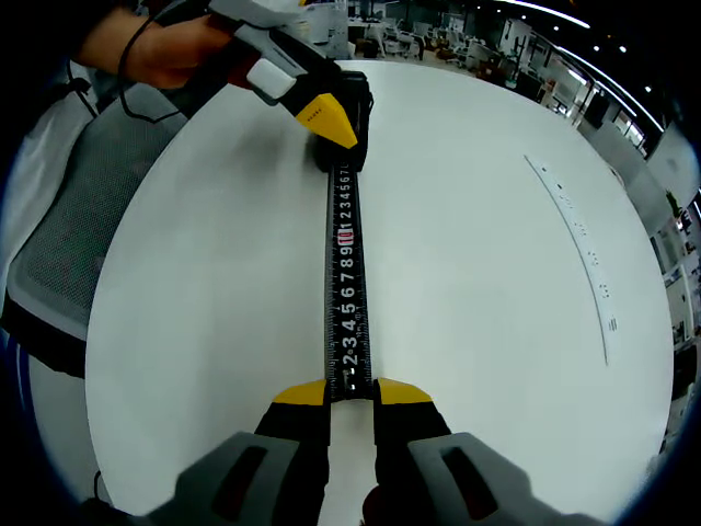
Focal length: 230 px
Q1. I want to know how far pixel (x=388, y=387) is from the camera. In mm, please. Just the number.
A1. 96

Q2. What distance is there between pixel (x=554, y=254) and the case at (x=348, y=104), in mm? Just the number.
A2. 242

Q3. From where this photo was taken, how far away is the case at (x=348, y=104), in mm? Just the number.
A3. 148

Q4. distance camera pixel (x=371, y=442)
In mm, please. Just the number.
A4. 112

